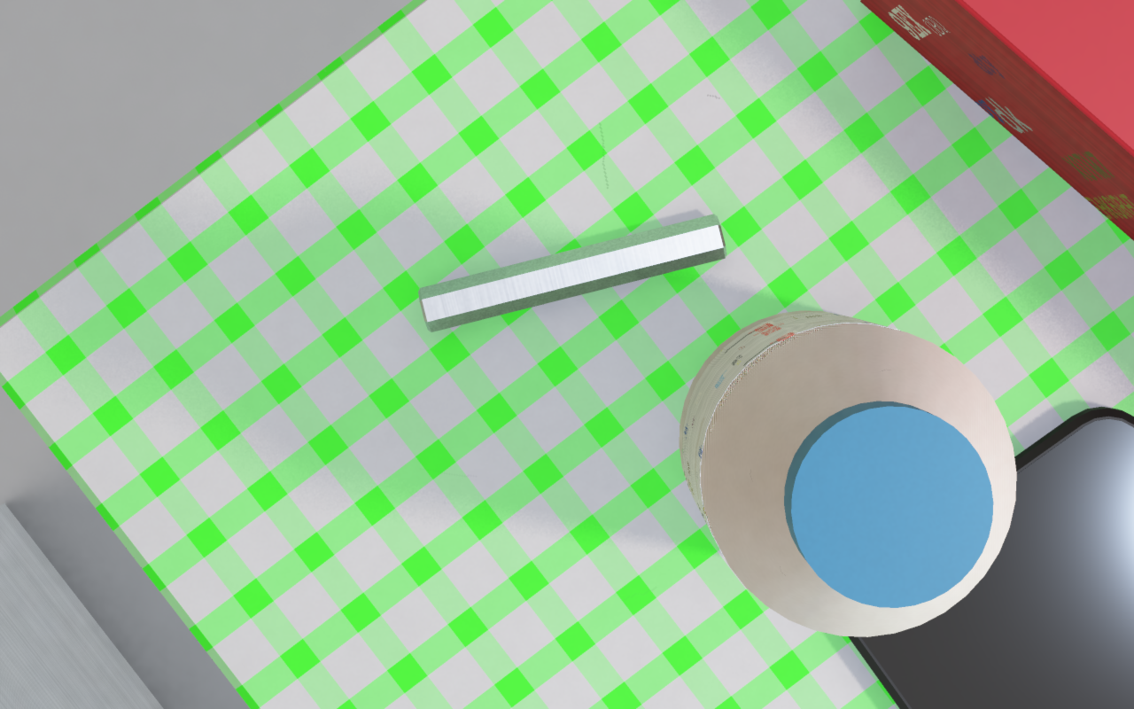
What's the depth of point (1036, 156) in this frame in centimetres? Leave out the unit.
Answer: 53.4
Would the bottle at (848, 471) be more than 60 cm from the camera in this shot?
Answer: No
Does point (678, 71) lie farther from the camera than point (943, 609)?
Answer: Yes
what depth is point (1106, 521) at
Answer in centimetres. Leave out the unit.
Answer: 52.8
